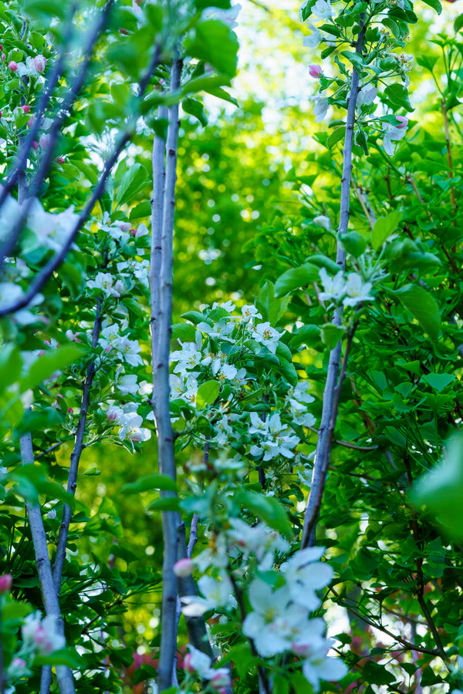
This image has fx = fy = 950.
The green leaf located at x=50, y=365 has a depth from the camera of 0.708 metres.
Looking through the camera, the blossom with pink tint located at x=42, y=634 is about 0.721 metres away.
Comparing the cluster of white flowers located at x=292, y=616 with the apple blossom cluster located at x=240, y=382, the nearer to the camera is the cluster of white flowers.
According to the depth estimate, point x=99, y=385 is 1.264 metres from the camera.
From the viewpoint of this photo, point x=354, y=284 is 0.843 metres away.
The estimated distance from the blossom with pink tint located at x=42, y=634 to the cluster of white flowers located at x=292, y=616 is 0.191 metres.
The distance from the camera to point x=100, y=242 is 1.345 metres.
